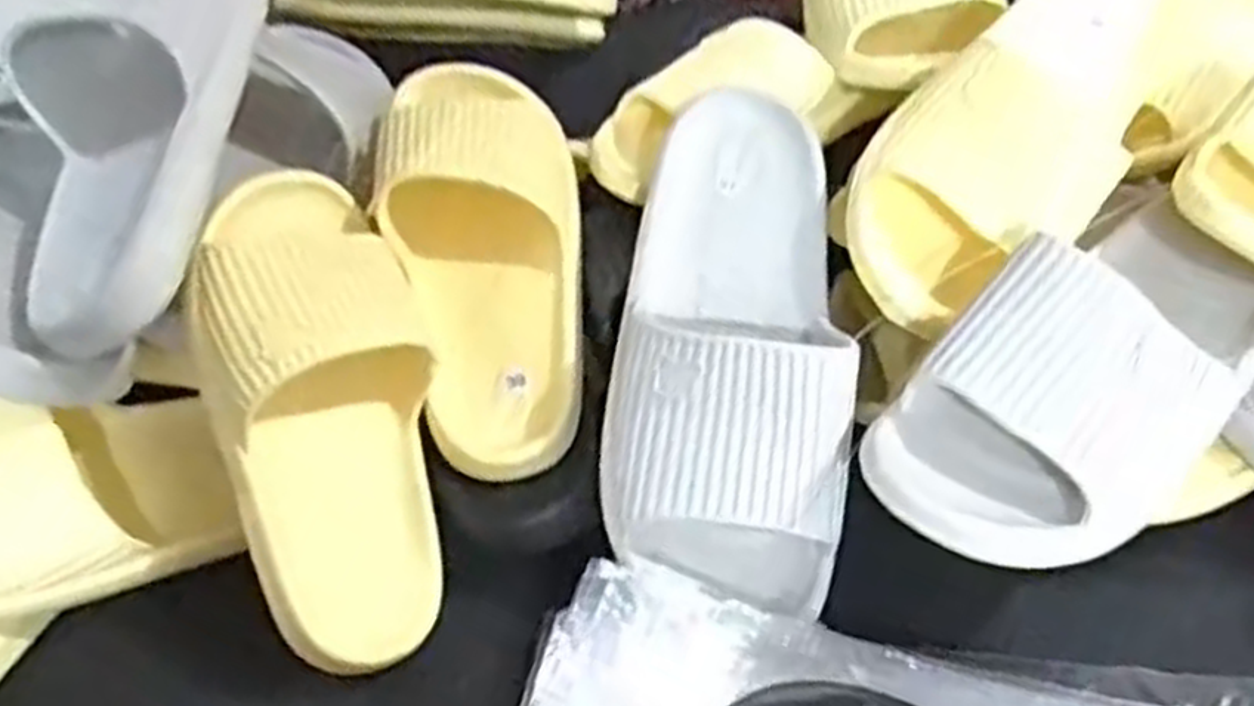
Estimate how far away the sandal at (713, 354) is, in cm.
53.5
